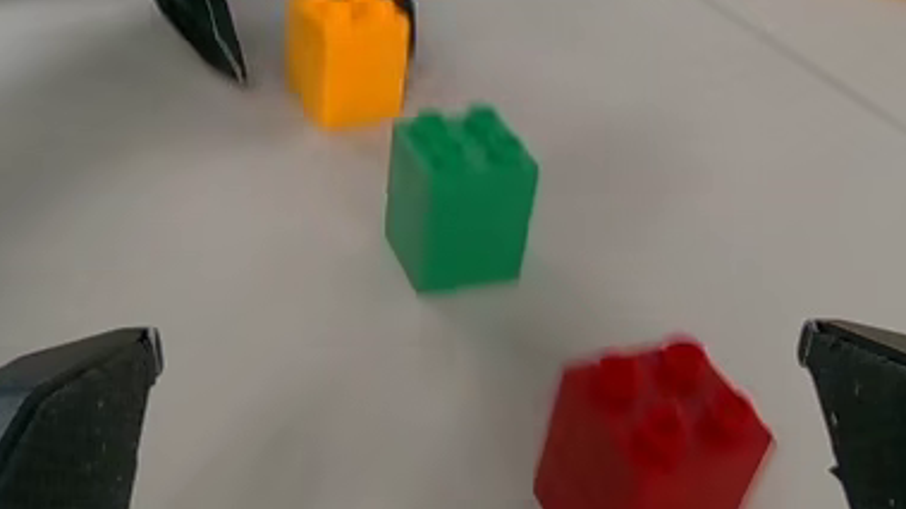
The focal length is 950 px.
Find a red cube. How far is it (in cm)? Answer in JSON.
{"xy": [651, 460], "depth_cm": 18.1}
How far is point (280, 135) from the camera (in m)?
0.33
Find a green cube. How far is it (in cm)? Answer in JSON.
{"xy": [462, 197], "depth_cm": 25.3}
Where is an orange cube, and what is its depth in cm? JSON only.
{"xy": [350, 48], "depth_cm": 31.7}
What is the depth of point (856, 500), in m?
0.09
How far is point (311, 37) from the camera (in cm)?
32.1
